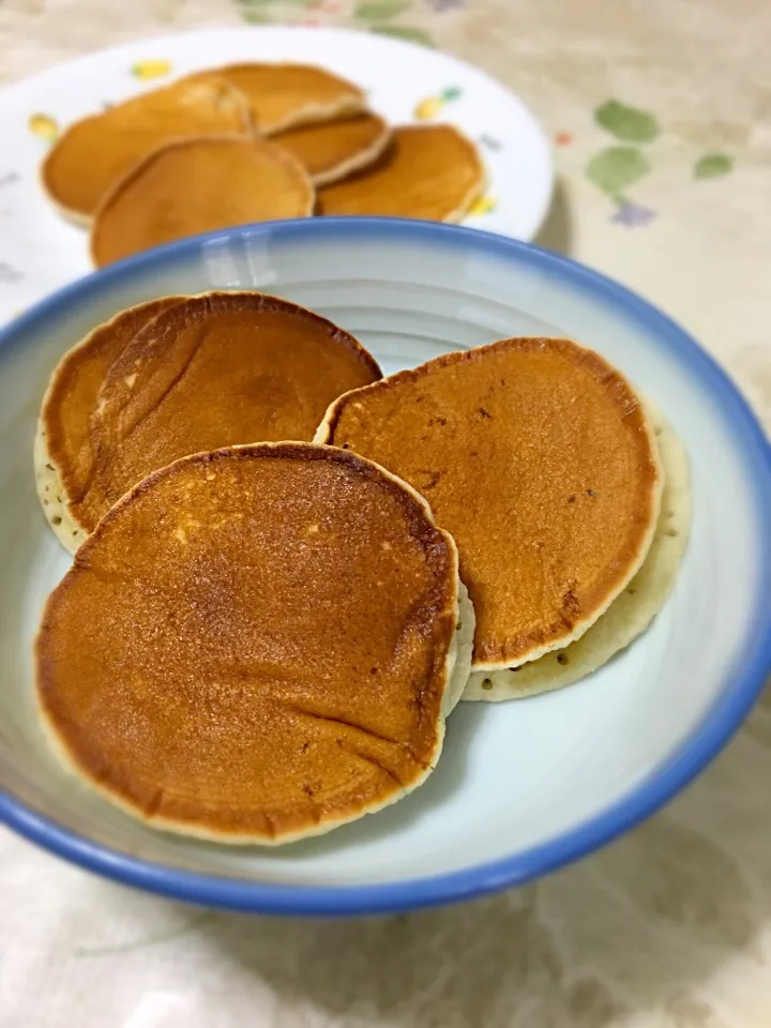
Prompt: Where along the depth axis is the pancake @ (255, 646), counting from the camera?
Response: Approximately 11.9 inches.

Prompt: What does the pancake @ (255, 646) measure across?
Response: Approximately 3.9 inches.

